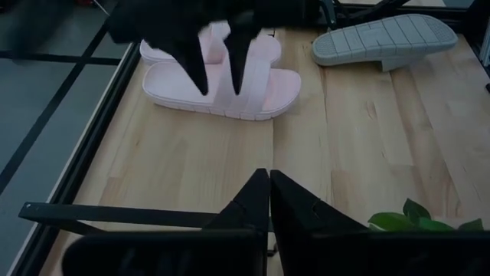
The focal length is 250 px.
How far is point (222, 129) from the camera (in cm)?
38.7
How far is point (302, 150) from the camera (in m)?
0.412
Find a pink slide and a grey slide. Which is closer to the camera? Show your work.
Pink slide: at (271, 87), depth ≈ 39.3 cm
Grey slide: at (393, 41), depth ≈ 46.2 cm
Depths: 39.3 < 46.2
Closer: pink slide
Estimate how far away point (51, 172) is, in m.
1.345
